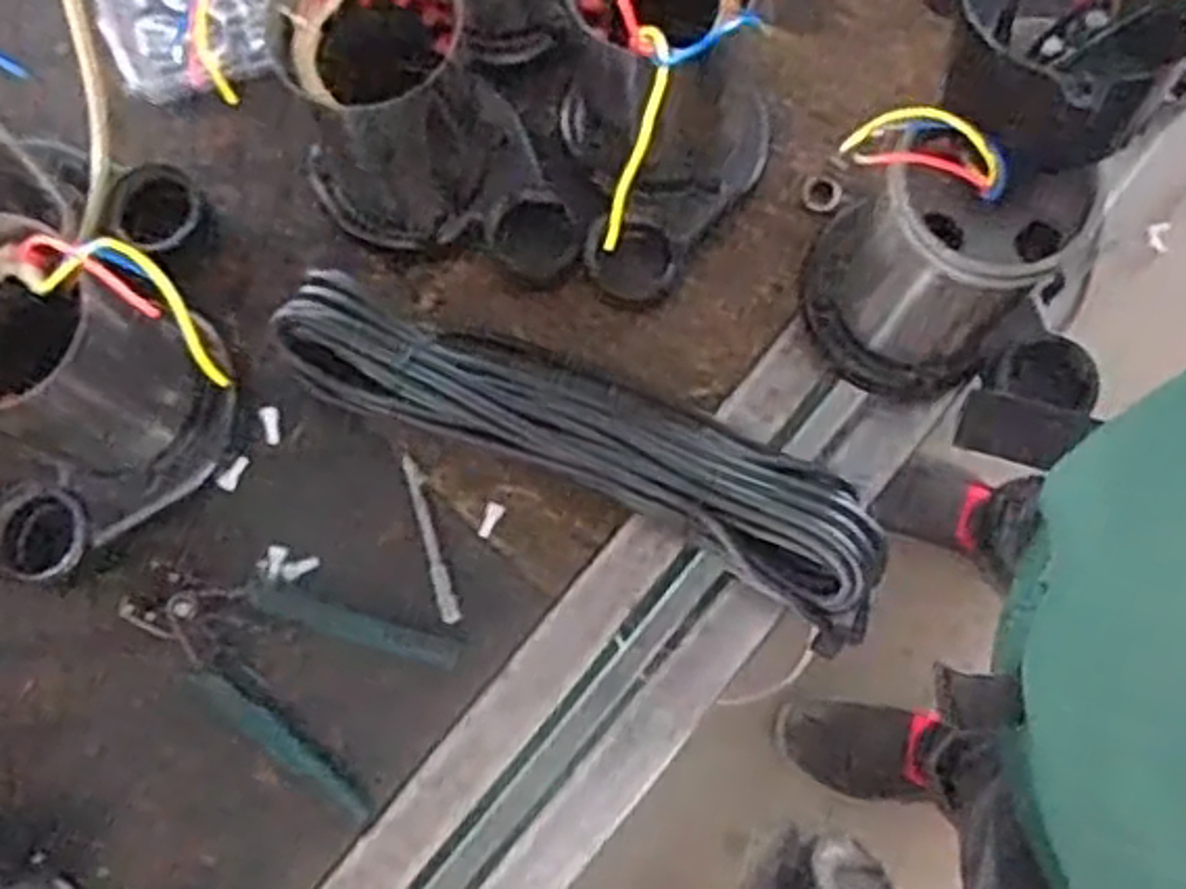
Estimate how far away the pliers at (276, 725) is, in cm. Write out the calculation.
Edge pixels: (119, 607), (457, 658)
Actual size across the line of sight ~ 18.8 cm
Size in the image = sqrt((457 - 119)**2 + (658 - 607)**2) = 342 px
Focal length ~ 1170 px
Depth = focal length * actual size / size in the image = 1170 * 18.8 / 342 = 64.3 cm
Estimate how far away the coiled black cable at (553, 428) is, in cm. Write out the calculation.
Edge pixels: (293, 296), (874, 594)
Actual size across the line of sight ~ 36.5 cm
Size in the image = sqrt((874 - 293)**2 + (594 - 296)**2) = 653 px
Depth = focal length * actual size / size in the image = 1170 * 36.5 / 653 = 65.4 cm
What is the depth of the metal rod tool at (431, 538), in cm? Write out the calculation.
Edge pixels: (406, 451), (451, 625)
Actual size across the line of sight ~ 10.2 cm
Size in the image = sqrt((451 - 406)**2 + (625 - 451)**2) = 180 px
Depth = focal length * actual size / size in the image = 1170 * 10.2 / 180 = 66.3 cm
